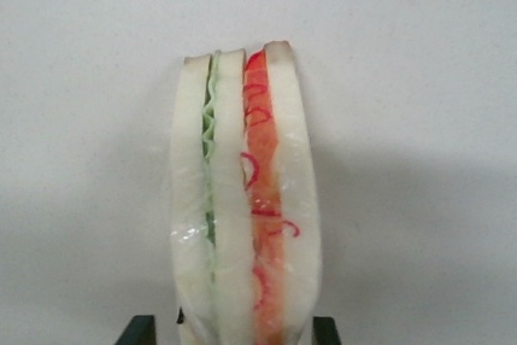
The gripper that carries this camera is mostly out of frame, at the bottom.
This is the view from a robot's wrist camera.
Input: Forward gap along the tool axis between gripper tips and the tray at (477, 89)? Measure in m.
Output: 0.057 m forward.
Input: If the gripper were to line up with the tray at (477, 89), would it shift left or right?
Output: Pretty sure it's right.
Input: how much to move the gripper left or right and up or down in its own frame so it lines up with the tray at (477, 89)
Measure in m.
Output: It's 0.104 m right and 0.087 m up in the gripper's frame.
